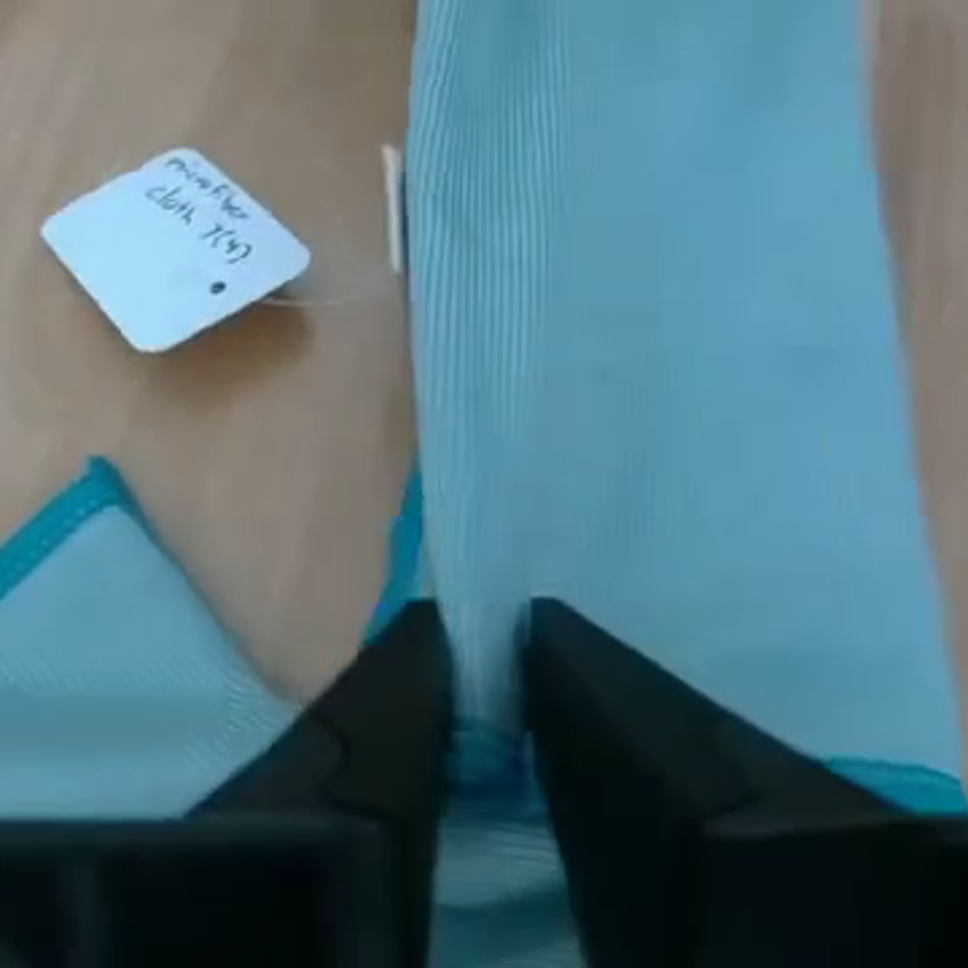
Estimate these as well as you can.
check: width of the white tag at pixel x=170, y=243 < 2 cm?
Nope.
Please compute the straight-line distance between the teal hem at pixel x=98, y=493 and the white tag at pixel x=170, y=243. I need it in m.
0.051 m.
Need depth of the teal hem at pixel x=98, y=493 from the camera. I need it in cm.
14.5 cm.
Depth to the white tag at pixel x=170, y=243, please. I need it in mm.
163 mm.
